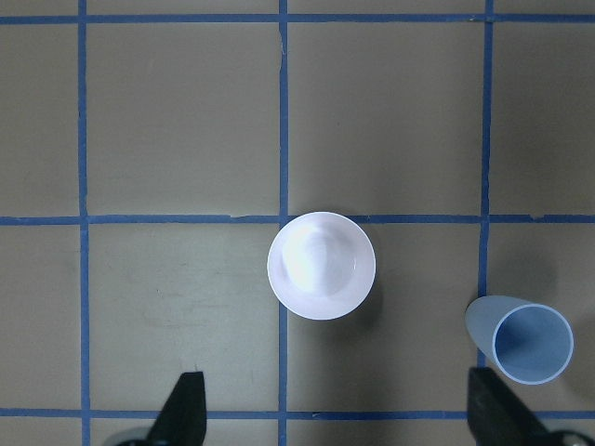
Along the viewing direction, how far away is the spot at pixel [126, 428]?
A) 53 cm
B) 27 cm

A)

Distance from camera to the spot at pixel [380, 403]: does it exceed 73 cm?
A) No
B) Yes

A)

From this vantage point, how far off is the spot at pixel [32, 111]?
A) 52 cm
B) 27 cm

A)

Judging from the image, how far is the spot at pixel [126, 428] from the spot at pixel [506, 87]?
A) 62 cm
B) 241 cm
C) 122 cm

A)

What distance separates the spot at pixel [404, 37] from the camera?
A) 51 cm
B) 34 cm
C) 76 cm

A)

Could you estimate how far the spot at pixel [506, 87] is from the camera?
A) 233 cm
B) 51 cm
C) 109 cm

B)

